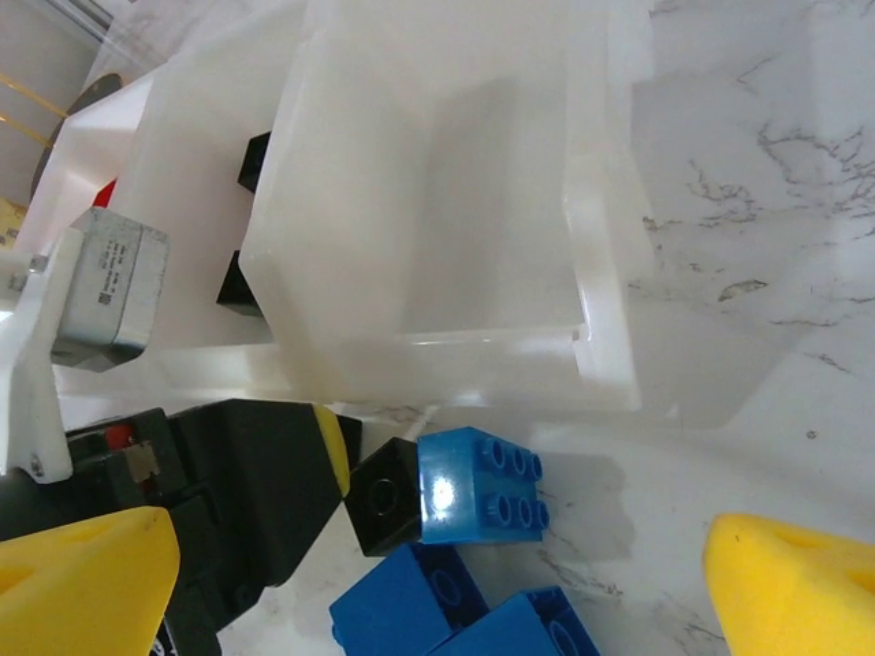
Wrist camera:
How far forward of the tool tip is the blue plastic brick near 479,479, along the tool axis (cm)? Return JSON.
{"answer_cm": 5.4}
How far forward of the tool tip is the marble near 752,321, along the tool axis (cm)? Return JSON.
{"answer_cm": 9.0}
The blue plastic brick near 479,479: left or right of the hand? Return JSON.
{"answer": "right"}
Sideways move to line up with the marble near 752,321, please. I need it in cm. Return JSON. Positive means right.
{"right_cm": 10.0}
